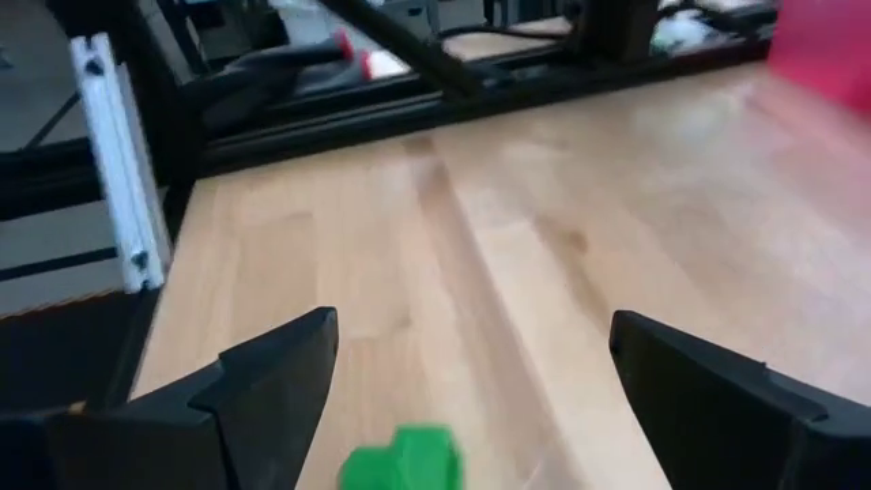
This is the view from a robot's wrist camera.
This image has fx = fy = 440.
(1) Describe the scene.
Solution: An open two-fingered gripper is over a light wooden tabletop, with a blurry green object near the bottom of the view. Dark bars run along the far edge of the table, and a silver metal strip is attached at the left. Part of a bright pinkish-red object shows in the top right corner.
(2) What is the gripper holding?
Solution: The gripper isn't holding anything; its jaws are open.
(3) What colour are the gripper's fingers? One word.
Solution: Black
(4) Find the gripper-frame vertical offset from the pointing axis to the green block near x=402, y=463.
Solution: 6.3 cm down
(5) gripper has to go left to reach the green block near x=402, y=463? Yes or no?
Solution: yes
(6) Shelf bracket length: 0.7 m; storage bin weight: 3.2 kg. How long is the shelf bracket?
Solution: The shelf bracket is 0.7 m long.
